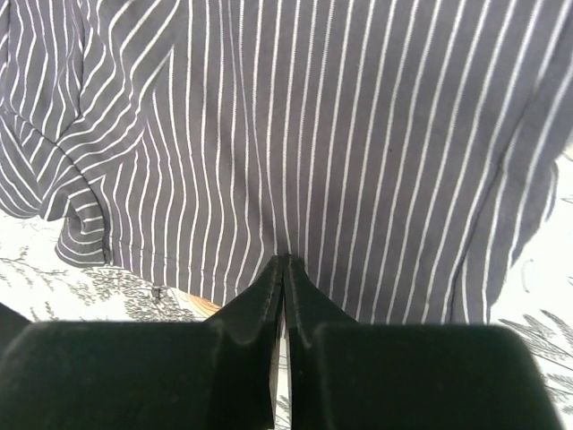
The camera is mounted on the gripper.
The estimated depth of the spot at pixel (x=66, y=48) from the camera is 0.156 m.
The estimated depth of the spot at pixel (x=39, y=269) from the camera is 0.221 m.
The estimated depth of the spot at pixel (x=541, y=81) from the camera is 0.101 m.
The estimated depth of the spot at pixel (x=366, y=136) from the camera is 0.123 m.
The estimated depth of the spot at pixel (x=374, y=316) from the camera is 0.147 m.
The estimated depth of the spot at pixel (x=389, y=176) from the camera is 0.125 m.
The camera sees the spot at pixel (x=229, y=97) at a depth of 0.136 m.
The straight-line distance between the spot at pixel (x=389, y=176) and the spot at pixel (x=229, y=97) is 0.068 m.
